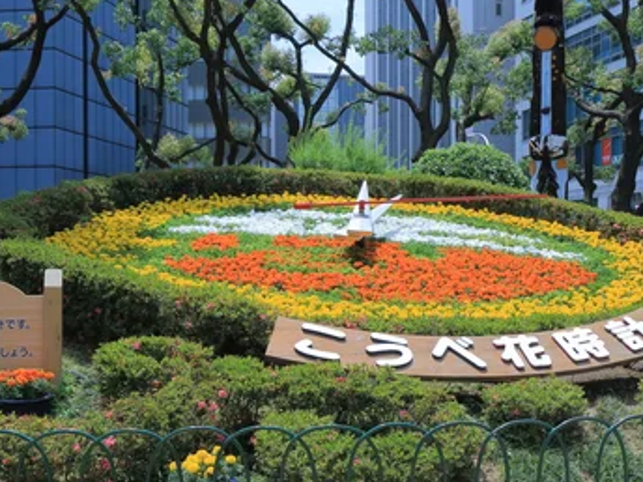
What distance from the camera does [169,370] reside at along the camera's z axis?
6753 millimetres

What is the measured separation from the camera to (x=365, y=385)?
6.24 m

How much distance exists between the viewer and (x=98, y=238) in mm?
10984

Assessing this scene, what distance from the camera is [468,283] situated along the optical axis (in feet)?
32.0

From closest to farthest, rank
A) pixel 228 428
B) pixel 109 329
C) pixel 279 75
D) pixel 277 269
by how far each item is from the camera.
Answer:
pixel 228 428
pixel 109 329
pixel 277 269
pixel 279 75

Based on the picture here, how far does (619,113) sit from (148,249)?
46.2 feet

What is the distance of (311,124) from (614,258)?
1475cm

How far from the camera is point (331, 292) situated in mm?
9362

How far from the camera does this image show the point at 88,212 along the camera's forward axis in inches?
483

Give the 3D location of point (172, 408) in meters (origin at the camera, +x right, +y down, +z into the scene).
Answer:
(-0.95, 1.07, 5.99)

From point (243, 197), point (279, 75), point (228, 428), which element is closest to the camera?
point (228, 428)

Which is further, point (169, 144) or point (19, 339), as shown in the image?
point (169, 144)

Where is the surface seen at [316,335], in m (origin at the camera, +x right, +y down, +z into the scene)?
(-0.04, 0.78, 7.63)

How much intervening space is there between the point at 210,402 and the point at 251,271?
3.76 m

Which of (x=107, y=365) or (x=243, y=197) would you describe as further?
(x=243, y=197)

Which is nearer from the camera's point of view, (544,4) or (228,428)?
(228,428)

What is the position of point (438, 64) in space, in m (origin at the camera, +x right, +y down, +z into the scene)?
(3.26, -4.92, 25.72)

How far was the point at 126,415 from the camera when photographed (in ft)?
19.6

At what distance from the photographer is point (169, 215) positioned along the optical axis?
1274cm

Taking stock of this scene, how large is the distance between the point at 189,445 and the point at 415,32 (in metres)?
20.7

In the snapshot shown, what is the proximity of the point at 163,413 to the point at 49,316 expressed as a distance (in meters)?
1.60

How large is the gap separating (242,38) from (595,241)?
15.5 metres

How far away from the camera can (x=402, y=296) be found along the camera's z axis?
9.32 meters
